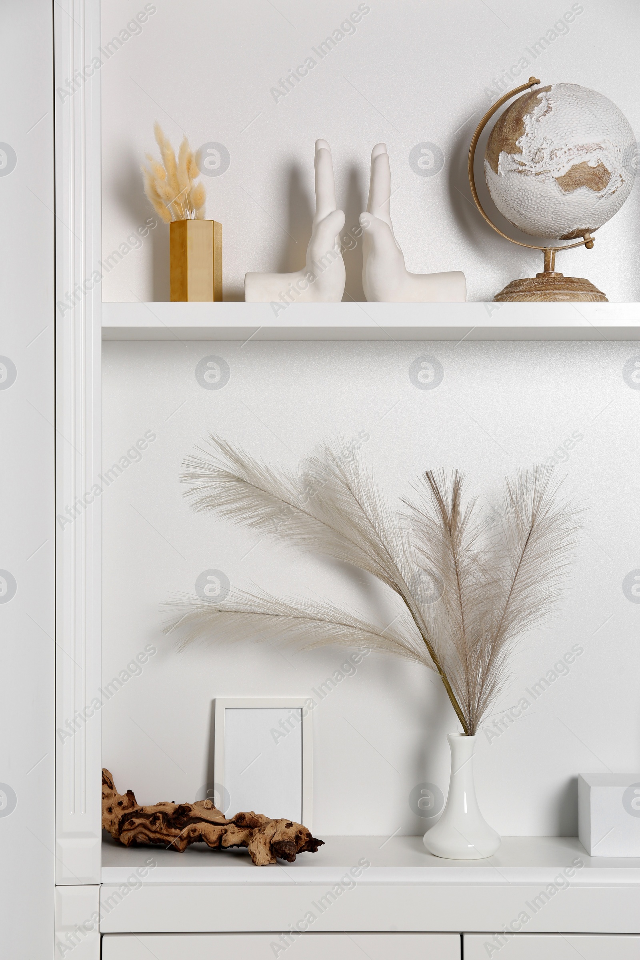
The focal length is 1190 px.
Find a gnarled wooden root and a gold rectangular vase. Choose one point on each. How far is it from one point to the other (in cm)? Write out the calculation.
Gnarled wooden root: pixel (201, 828), depth ≈ 160.4 cm
Gold rectangular vase: pixel (196, 260), depth ≈ 161.6 cm
Difference in the image plane ≈ 76.4 cm
Depth difference = 161.6 - 160.4 = 1.2 cm
Straight-line distance = √(difference in the image plane² + depth difference²) = √(76.4² + 1.2²) = 76.4 cm
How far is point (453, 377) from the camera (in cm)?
174.6
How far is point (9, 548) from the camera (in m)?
1.439
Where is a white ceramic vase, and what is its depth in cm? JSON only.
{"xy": [462, 811], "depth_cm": 161.3}
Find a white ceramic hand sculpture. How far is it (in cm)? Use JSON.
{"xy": [318, 252], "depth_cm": 160.9}
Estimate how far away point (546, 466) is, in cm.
174.4
